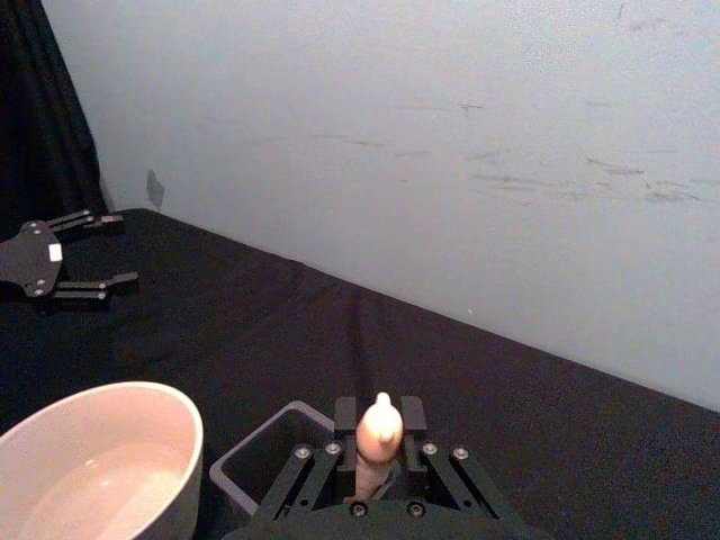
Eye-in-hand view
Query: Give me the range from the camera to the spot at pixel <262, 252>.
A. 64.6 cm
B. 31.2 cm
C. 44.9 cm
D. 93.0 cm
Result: A
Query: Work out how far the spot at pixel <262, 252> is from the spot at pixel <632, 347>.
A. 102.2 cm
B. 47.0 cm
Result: B
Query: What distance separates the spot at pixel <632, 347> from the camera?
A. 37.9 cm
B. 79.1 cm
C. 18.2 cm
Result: A
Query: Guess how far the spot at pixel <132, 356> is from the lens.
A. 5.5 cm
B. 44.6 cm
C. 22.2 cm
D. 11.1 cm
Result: B
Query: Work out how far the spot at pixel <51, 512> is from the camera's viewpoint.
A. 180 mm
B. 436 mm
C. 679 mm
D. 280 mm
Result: D
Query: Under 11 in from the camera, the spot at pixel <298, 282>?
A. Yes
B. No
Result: B
